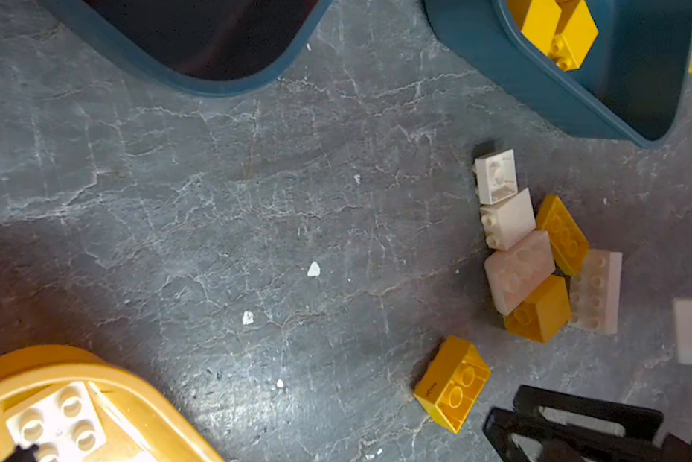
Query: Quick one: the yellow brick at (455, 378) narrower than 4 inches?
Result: Yep.
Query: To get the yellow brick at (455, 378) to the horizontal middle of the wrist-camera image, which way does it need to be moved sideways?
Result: Left.
